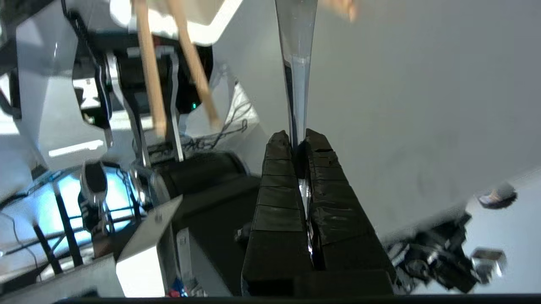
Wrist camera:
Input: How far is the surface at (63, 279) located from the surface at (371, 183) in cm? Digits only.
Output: 36.3
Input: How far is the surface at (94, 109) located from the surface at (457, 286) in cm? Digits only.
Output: 91.2
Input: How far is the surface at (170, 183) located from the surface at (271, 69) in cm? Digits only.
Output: 33.5
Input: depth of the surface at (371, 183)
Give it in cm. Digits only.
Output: 16.5
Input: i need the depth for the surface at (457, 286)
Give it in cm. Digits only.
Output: 48.3
